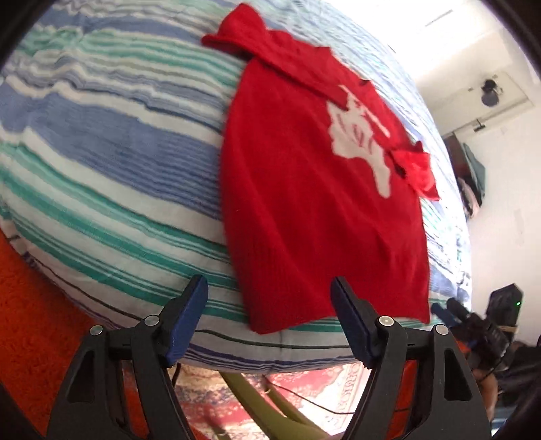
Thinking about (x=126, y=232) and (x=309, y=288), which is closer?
(x=126, y=232)

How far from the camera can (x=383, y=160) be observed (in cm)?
26.6

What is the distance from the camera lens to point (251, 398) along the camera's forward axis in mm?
281

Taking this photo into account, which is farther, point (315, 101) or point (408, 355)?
point (315, 101)

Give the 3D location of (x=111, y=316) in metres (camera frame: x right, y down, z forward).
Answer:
(-0.087, 0.051, 0.083)

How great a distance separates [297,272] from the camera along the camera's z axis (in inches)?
5.22

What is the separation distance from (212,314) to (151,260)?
0.05m

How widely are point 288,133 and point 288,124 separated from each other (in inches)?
0.52

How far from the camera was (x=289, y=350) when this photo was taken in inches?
5.10

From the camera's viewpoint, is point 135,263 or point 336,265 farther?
point 336,265

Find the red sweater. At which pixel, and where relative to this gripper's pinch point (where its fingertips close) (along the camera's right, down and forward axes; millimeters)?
(314, 210), offset (38, -47, 38)

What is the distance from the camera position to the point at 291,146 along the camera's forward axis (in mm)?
177

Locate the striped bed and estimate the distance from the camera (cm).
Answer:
(112, 142), 10.4 cm

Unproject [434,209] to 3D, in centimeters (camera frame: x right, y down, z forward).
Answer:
(37.9, -3.4, 36.5)

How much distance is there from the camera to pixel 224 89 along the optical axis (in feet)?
0.55

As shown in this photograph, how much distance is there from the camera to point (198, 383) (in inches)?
18.18

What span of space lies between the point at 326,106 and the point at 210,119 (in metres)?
0.17

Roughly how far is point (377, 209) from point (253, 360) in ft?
0.66

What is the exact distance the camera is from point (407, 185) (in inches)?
11.58
